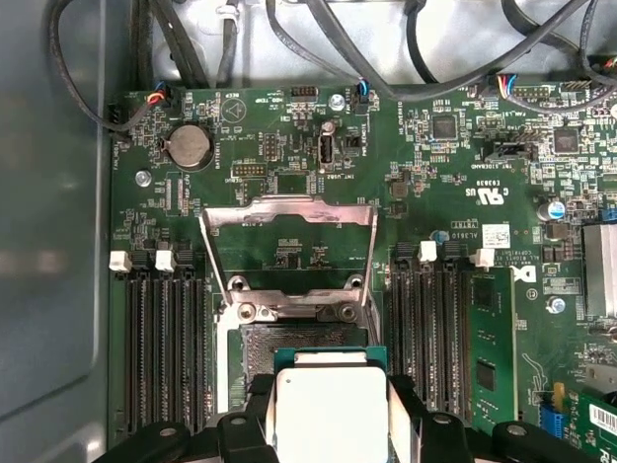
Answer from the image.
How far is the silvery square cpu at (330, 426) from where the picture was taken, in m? Approximately 0.141 m
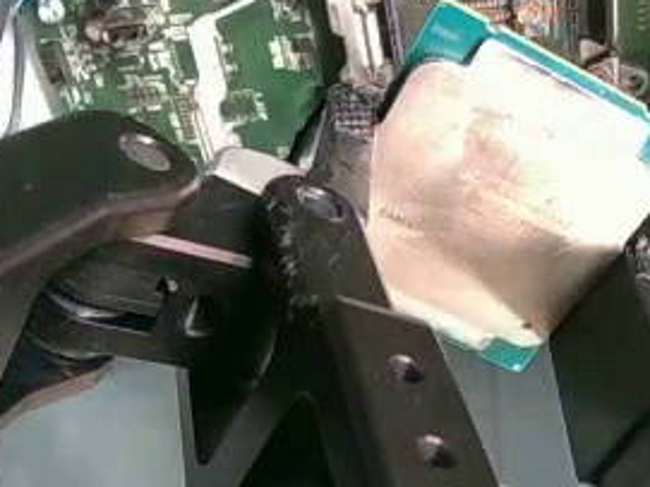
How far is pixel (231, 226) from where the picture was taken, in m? Approximately 0.114 m
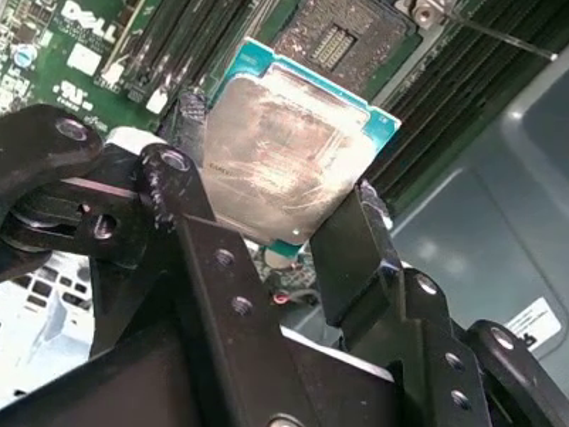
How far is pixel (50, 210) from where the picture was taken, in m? Approximately 0.097 m
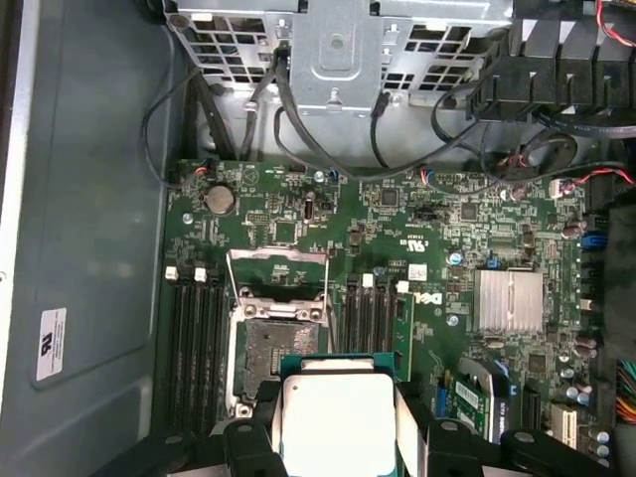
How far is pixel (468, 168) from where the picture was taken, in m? Approximately 0.301 m
